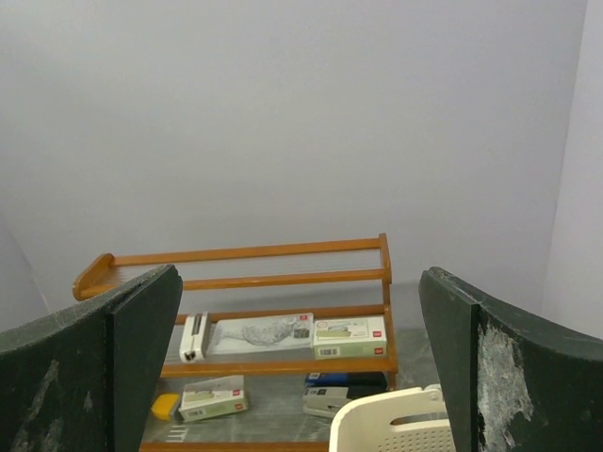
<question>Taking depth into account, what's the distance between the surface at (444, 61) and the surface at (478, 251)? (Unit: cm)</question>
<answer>36.0 cm</answer>
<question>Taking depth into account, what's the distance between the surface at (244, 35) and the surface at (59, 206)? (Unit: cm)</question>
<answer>58.8 cm</answer>
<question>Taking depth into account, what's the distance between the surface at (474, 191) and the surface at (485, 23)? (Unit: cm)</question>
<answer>27.6 cm</answer>
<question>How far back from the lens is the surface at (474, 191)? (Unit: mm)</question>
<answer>725 mm</answer>
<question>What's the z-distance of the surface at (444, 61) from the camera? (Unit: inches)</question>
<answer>25.1 in</answer>
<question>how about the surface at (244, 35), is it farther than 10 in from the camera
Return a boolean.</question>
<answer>true</answer>
